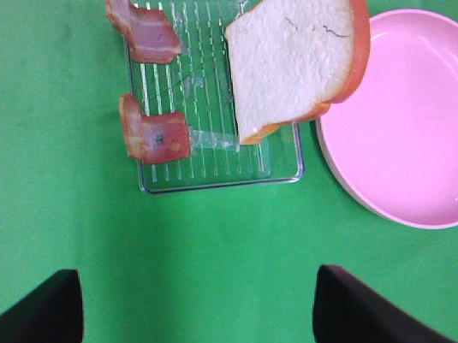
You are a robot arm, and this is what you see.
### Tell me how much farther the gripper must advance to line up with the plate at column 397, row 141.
That'd be 30.3 centimeters.

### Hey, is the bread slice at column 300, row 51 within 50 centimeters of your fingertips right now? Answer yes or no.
Yes

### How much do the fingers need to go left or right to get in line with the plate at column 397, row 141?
Looks like 20.2 centimeters right.

